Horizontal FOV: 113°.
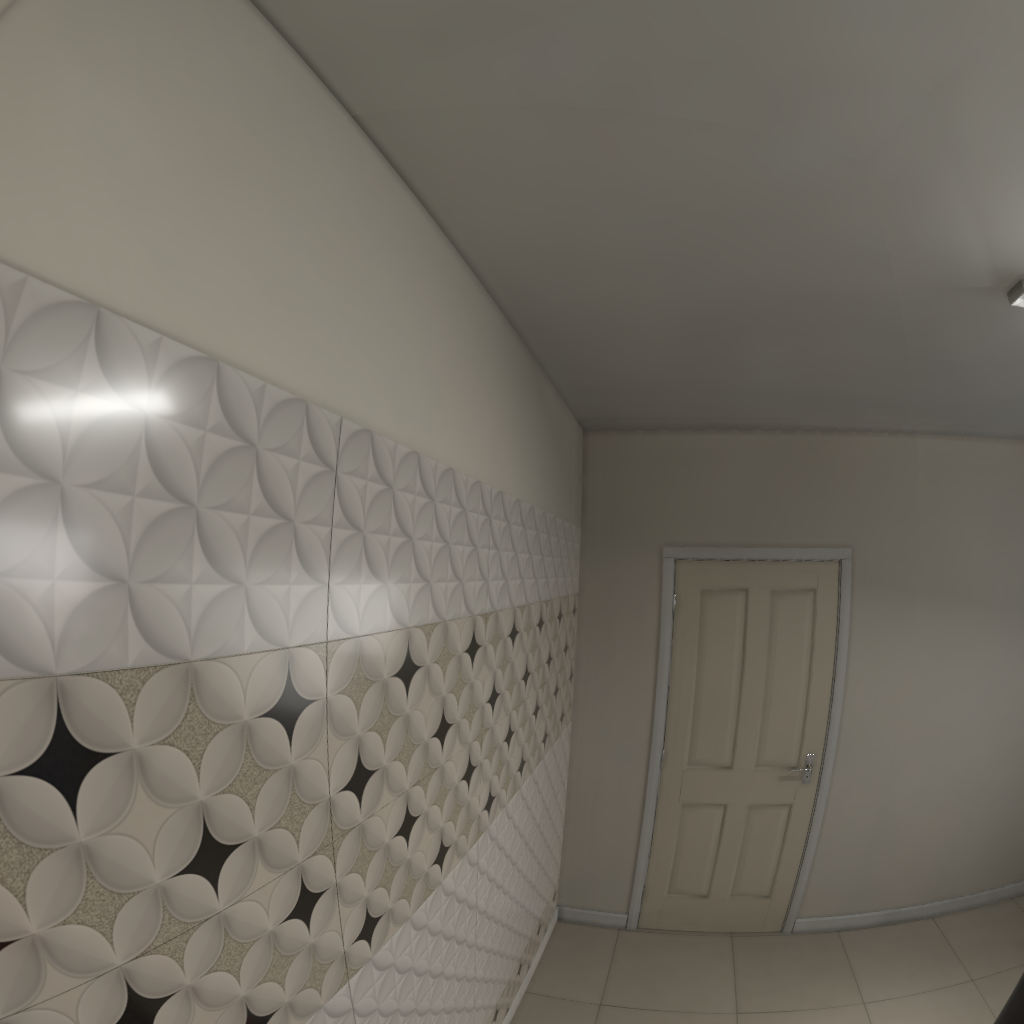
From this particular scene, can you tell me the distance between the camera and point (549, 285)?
1158 millimetres

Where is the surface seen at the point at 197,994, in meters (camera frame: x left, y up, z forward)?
(0.346, -0.532, 0.315)

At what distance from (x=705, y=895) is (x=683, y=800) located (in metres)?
0.609

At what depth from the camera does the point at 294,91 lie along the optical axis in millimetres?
488

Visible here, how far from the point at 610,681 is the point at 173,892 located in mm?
2147

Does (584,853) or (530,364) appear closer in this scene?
(530,364)

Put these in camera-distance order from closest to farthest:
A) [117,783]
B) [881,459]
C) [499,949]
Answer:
1. [117,783]
2. [499,949]
3. [881,459]

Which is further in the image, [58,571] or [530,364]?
[530,364]

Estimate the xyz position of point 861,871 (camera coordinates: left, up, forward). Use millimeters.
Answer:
(-1767, -1817, 1751)

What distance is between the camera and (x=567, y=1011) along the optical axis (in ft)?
4.795

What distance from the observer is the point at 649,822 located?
2129 millimetres

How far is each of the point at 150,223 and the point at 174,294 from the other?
3.03 inches

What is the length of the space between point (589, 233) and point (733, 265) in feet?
1.100

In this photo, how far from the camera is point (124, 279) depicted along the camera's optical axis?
33.6 centimetres

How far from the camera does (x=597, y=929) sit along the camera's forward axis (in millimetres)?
2078

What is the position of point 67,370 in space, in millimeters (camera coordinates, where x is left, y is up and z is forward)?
(349, 111, 291)

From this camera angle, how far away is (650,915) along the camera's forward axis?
205.5 centimetres

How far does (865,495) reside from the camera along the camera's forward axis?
201.8cm

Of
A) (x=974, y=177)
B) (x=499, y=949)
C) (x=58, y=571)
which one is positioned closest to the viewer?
(x=58, y=571)

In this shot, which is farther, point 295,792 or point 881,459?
point 881,459

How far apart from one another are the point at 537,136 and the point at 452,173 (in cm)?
17.4

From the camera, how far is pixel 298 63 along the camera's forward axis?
1.571ft

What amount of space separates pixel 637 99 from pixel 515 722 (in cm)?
149.7
